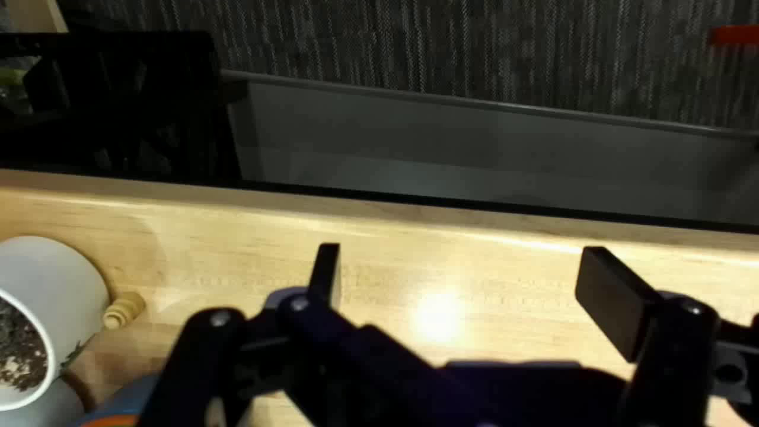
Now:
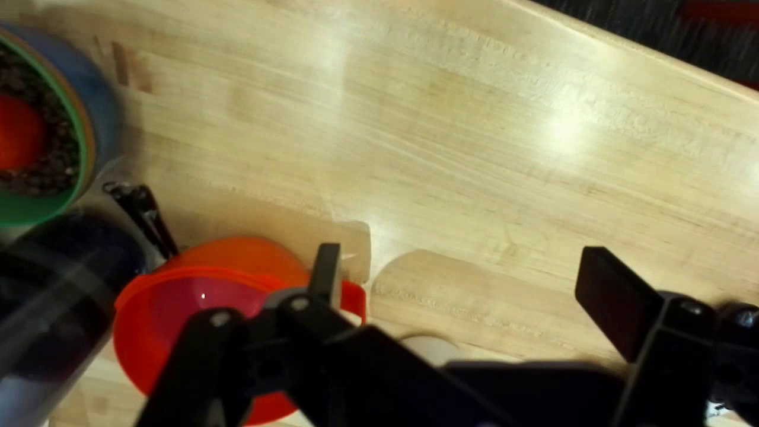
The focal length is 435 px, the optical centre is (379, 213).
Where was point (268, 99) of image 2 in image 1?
hidden
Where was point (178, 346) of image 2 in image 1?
on the gripper
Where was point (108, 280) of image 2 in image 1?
out of view
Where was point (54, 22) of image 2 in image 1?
hidden
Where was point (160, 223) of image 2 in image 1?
out of view
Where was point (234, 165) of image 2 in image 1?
out of view
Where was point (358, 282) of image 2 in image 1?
out of view
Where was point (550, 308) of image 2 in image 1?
out of view
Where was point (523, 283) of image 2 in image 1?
out of view
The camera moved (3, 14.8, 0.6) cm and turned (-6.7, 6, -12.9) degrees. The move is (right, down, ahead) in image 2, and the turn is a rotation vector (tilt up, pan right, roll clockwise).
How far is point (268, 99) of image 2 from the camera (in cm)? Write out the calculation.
Same point in image 1: hidden, so can't triangulate
Estimated depth ≈ 28.7 cm
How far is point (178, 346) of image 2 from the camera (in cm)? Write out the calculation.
Same point in image 1: it moves with the camera, so can't triangulate
Estimated depth ≈ 9.6 cm
